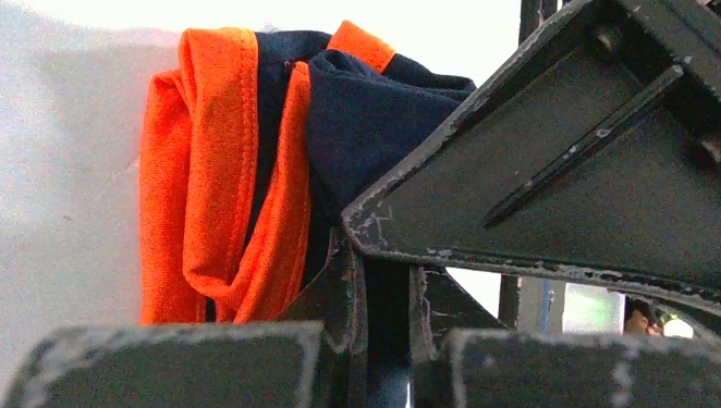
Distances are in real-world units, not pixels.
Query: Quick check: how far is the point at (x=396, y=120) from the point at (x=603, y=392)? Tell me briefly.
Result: They're about 3.8 inches apart.
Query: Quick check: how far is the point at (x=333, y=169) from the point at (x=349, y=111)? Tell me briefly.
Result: They're about 0.6 inches apart.
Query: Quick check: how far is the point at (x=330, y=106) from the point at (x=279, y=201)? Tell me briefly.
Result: They're about 1.1 inches apart.
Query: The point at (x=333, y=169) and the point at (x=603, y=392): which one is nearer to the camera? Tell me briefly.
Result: Pretty sure it's the point at (x=603, y=392).
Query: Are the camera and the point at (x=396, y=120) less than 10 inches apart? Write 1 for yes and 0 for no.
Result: 1
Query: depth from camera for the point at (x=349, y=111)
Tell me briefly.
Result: About 4.7 inches from the camera.
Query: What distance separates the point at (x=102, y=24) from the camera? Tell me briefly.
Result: 4.1 inches or so.
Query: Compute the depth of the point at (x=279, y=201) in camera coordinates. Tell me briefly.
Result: 4.5 inches or so.
